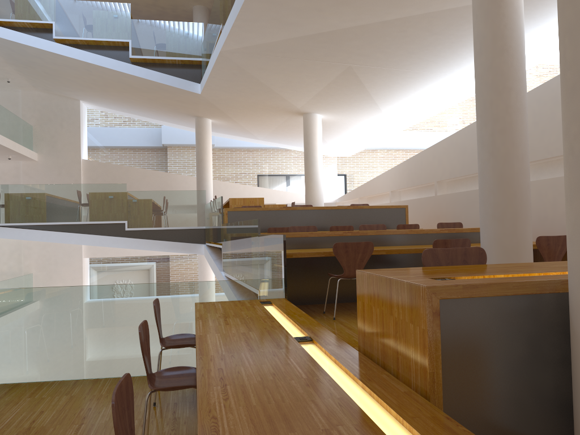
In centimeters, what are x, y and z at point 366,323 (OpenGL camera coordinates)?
(35, -49, -234)

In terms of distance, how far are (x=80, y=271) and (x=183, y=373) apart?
1252cm

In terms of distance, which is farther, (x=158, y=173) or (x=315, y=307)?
(x=158, y=173)

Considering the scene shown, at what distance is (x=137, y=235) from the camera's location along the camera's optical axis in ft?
34.8

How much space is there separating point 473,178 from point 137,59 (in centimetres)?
713

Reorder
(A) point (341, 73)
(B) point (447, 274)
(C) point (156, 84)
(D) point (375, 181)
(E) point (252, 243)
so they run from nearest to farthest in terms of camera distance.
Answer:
(B) point (447, 274) → (E) point (252, 243) → (A) point (341, 73) → (C) point (156, 84) → (D) point (375, 181)

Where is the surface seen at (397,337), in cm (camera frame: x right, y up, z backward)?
(42, -47, -198)

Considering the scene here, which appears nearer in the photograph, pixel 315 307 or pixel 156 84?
pixel 315 307

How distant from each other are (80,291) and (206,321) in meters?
1.47

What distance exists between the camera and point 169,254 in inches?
582

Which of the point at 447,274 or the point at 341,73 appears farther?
the point at 341,73

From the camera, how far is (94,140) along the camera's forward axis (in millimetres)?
14722

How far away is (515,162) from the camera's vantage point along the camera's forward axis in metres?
4.30

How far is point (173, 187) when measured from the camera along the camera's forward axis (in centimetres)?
1487

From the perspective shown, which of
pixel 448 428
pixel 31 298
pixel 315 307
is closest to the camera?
pixel 448 428

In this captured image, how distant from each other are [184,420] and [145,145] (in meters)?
12.8

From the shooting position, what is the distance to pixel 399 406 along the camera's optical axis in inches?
64.1

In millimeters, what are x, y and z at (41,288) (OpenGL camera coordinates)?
(-2034, -582, -4113)

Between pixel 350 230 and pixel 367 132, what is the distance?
18.2 feet

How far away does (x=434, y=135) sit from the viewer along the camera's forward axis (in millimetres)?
9600

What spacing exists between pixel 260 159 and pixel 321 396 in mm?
14136

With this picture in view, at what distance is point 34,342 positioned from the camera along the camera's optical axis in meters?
4.10

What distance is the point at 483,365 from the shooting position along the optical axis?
69.7 inches
